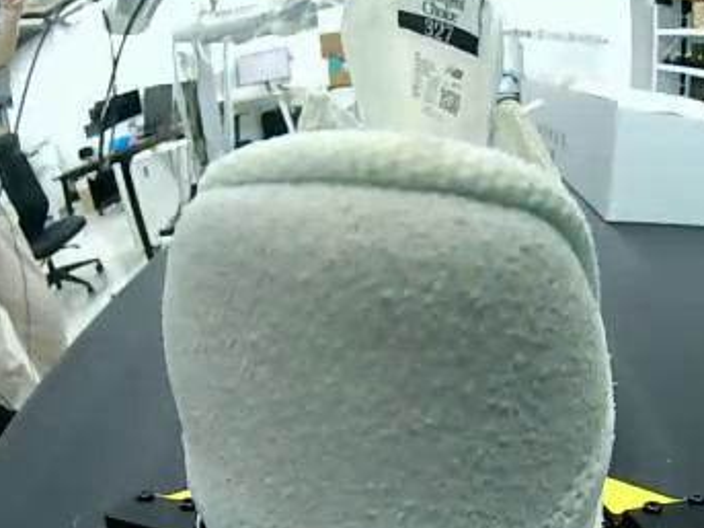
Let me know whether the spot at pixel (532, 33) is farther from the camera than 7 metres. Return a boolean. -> false
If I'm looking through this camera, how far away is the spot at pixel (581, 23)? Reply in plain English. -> The camera is 3.47 metres from the spot at pixel (581, 23).
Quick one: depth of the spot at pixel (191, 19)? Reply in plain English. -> Maybe 1.55 metres.
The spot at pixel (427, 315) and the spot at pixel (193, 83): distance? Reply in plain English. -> It comes to 2.11 metres.
